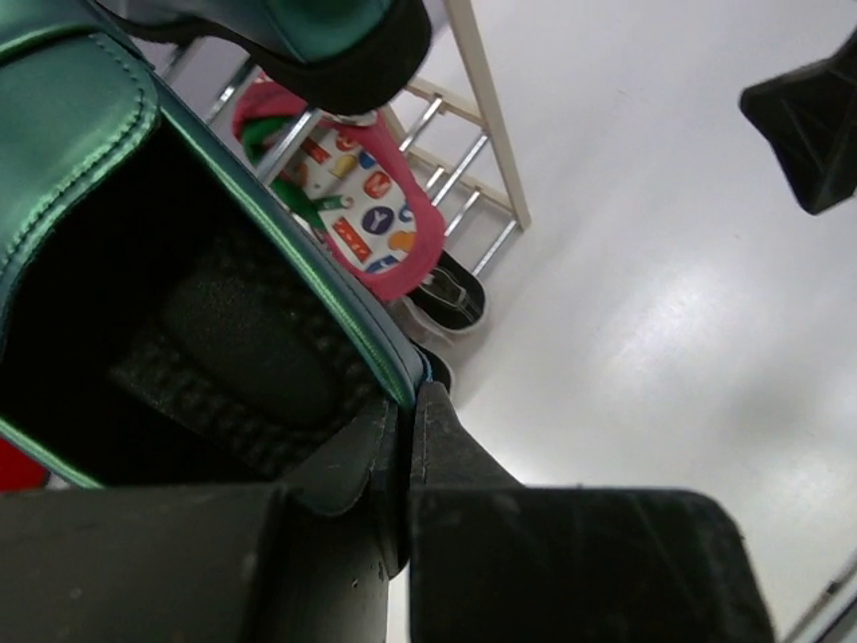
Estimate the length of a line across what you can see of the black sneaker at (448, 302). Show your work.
Physical size ≈ 6.1 cm
Edge pixels: (433, 321), (472, 275)
Apparent size = sqrt((472 - 433)^2 + (321 - 275)^2) = 60 px
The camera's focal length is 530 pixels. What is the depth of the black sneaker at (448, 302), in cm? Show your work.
Depth = focal length * physical size / apparent size = 530 * 6.1 / 60 = 53.9 cm
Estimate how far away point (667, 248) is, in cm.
54.8
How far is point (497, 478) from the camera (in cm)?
7.7
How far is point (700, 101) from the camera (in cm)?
57.5
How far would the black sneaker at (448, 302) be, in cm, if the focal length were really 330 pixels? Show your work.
Depth = focal length * physical size / apparent size = 330 * 6.1 / 60 = 33.5 cm
